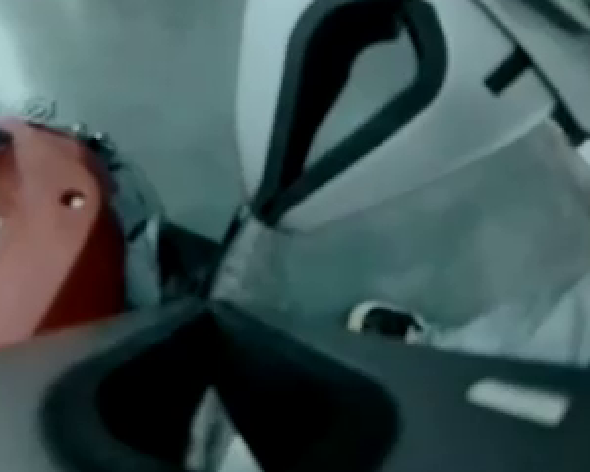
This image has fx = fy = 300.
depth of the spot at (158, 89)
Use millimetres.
~713 millimetres
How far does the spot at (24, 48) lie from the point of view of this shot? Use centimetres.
~62.2 centimetres
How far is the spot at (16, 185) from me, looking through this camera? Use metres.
~0.113 metres
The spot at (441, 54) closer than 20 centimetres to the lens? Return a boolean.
true
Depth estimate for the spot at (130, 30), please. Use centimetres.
~77.8 centimetres
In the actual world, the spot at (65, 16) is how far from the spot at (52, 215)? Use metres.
~1.299 metres
